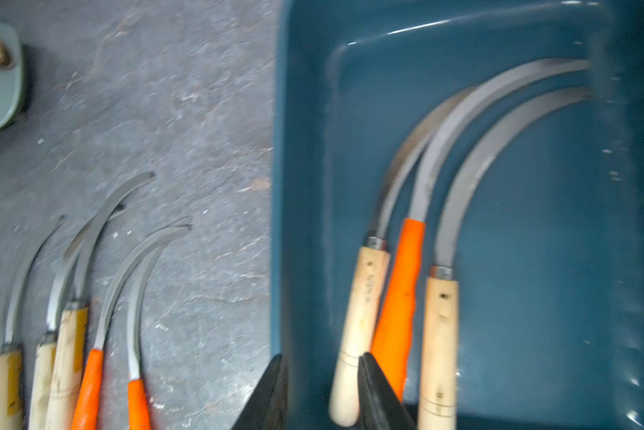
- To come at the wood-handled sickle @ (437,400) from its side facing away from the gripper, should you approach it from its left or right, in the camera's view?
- right
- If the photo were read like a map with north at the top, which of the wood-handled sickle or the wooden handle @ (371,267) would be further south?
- the wood-handled sickle
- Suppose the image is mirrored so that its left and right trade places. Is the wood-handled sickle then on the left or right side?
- left
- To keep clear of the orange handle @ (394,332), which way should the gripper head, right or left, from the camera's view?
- left
